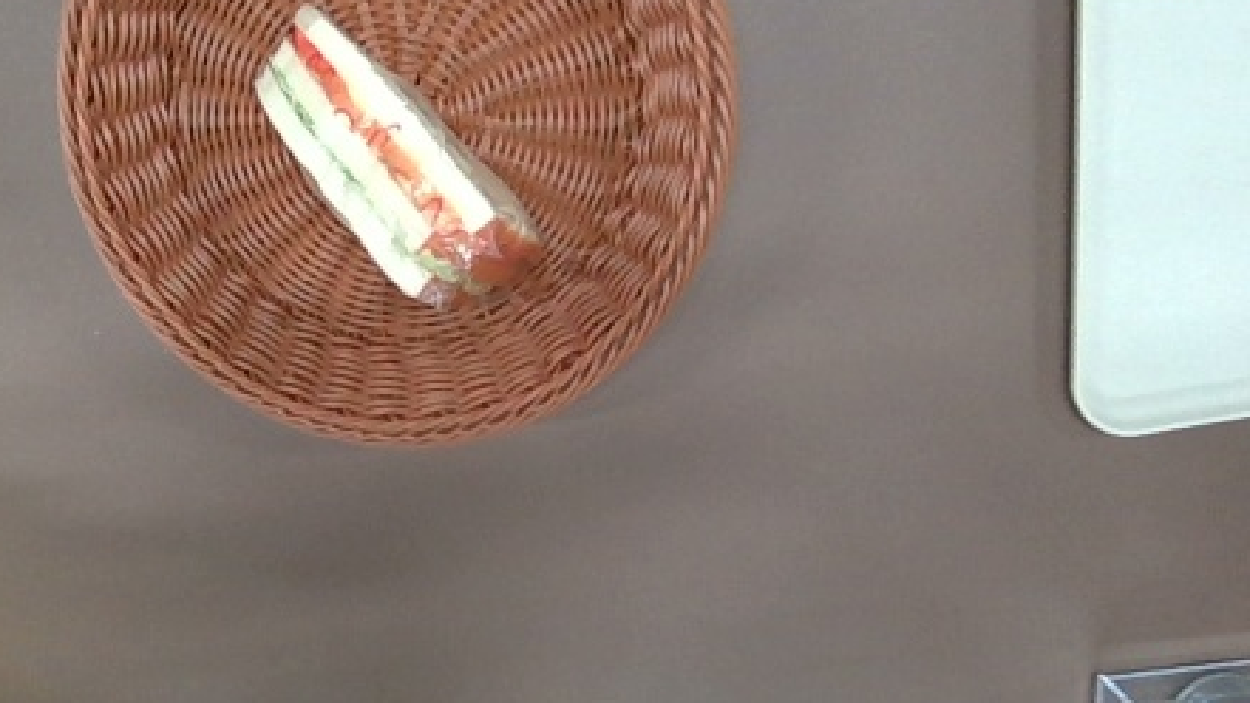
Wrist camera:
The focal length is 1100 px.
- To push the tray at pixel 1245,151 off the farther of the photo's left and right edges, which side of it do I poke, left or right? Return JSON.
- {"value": "right"}
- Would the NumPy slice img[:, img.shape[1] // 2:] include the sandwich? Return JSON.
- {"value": "no"}
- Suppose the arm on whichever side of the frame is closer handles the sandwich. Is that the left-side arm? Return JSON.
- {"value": "yes"}
